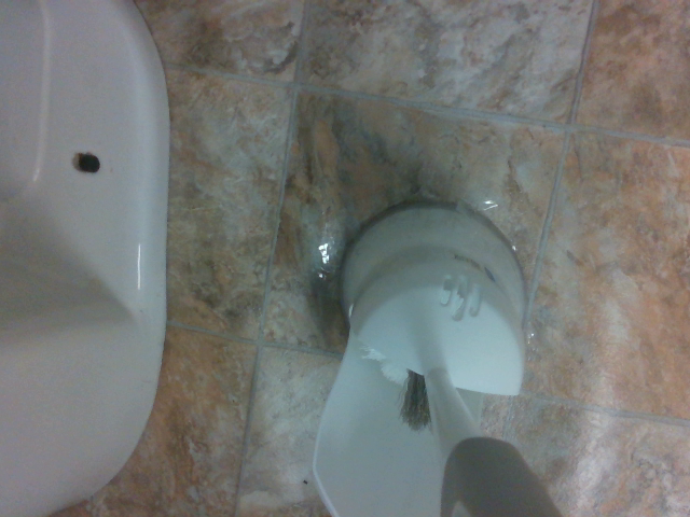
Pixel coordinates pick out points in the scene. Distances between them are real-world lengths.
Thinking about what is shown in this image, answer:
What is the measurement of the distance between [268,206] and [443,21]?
14.0 cm

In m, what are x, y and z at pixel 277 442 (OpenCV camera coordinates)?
(-0.042, 0.116, 0.413)

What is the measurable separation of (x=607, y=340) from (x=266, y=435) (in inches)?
8.35

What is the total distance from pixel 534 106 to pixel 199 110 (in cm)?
18.6

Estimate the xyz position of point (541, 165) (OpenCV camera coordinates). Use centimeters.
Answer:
(10.8, -5.1, 36.0)

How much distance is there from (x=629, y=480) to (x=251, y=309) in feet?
0.810

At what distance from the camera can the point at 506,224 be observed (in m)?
0.368

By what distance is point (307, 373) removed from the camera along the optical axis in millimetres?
401

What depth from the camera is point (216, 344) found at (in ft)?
1.326

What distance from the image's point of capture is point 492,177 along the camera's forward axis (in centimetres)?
36.4

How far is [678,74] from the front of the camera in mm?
345

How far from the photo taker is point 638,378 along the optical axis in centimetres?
37.8

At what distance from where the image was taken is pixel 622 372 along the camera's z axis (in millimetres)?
378

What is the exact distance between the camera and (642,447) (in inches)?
15.25
